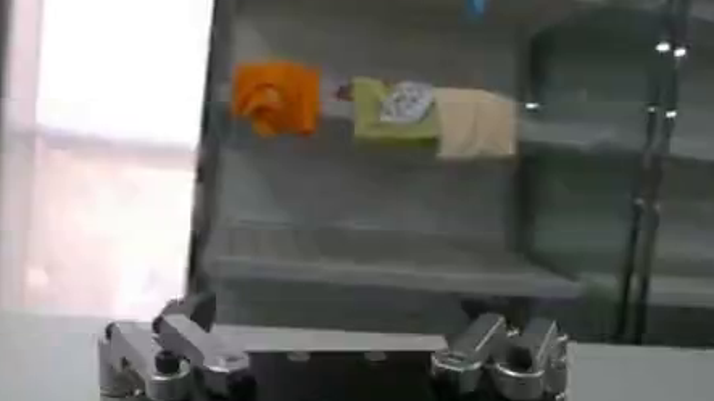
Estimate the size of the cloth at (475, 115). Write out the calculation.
Real size ~ 15.6 cm
Endpoints: (475, 89), (475, 158)
Size in pixels = 158 - 89 = 69 px
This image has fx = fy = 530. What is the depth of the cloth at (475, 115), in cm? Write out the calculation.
Distance = focal length * real size / size in pixels = 530 * 15.6 / 69 = 119.8 cm
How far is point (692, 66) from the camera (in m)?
1.726
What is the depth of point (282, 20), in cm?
150.1
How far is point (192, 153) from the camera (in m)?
1.676
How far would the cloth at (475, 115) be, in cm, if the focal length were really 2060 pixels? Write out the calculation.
Distance = focal length * real size / size in pixels = 2060 * 15.6 / 69 = 465.7 cm
